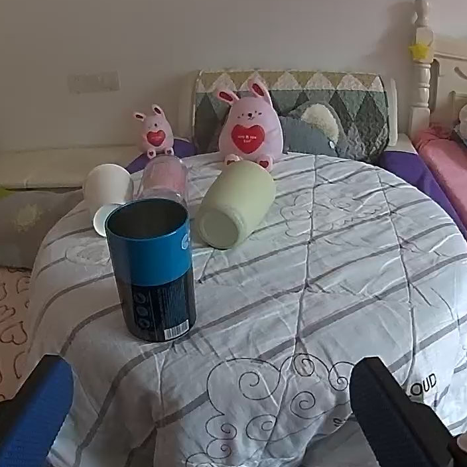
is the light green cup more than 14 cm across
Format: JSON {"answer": false}
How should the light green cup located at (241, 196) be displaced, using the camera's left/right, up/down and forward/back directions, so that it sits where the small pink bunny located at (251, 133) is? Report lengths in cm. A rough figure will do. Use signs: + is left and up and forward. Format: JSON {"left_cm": -4, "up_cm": 14, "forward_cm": 21}
